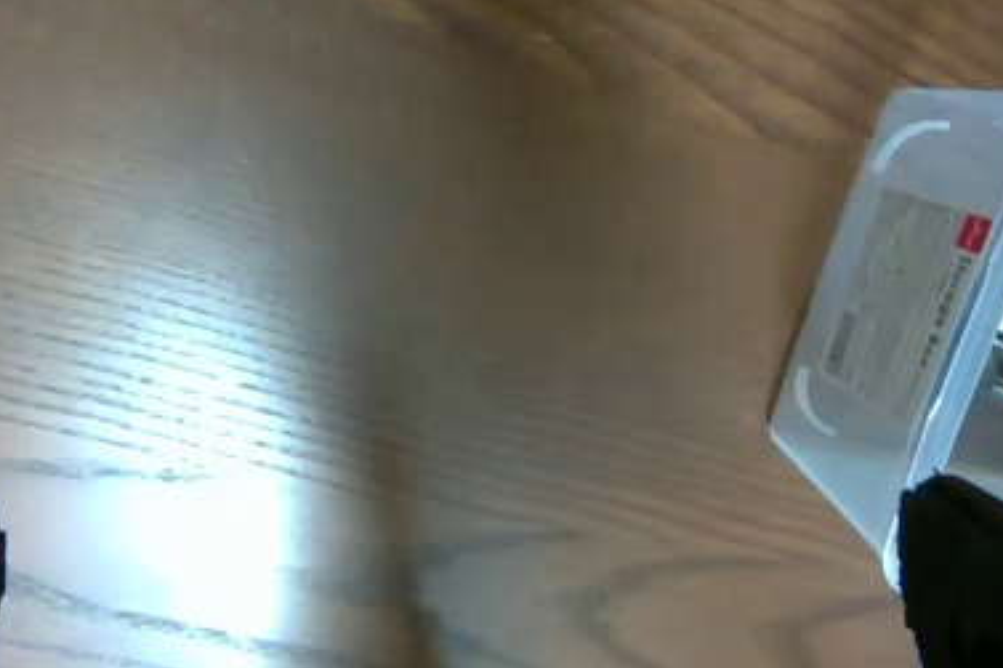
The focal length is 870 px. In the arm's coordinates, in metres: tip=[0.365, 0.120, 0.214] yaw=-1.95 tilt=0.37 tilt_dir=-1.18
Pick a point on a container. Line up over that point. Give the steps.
Container: pixel (881, 310)
Where the gripper would land: (318, 185)
Offset right in the picture ≈ 0.204 m
Offset up in the picture ≈ -0.048 m
Picture right, in the arm's axes = (cos(yaw), sin(yaw)) = (cos(-1.95), sin(-1.95)) = (-0.370, -0.929)
Picture up, in the arm's axes = (-sin(yaw), cos(yaw)) = (0.929, -0.370)
Move = offset right × picture right + offset up × picture up = 0.204 × (-0.370, -0.929) + (-0.048) × (0.929, -0.370) = (-0.120, -0.172) m
Goal = tip + move = (0.365, 0.120) + (-0.120, -0.172) = (0.245, -0.052) m
Length of the move = √((-0.120)² + (-0.172)²) = 0.210 m
Lined up before moving (within 0.02 m)? 0.210 ≥ 0.02, so no
